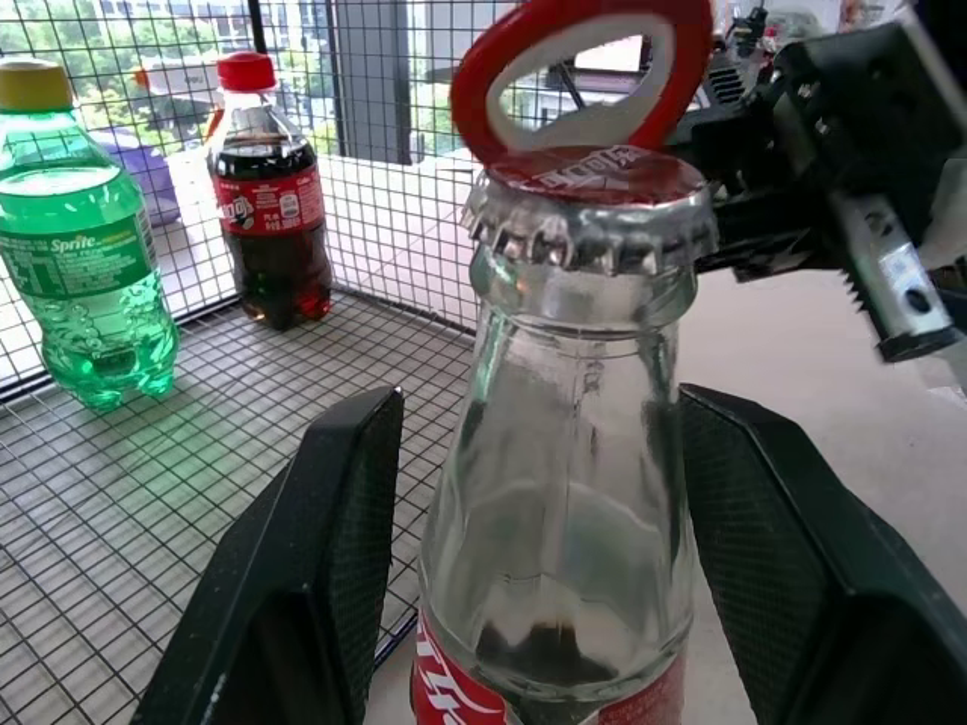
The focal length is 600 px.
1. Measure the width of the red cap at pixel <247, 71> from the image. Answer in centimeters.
Around 2.8 cm.
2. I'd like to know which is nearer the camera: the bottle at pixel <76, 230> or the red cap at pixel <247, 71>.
The bottle.
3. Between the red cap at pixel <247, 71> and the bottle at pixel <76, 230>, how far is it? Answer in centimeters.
Around 12.6 cm.
